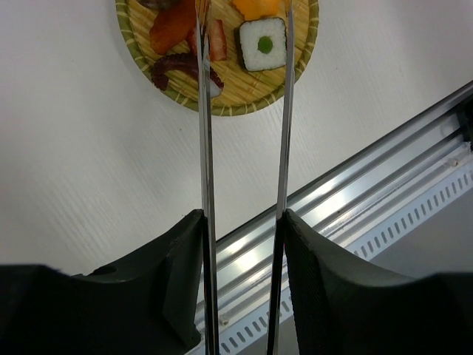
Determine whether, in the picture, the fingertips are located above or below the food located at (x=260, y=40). below
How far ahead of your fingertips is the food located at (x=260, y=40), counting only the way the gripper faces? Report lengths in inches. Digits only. 7
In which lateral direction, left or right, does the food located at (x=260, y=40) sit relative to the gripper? right
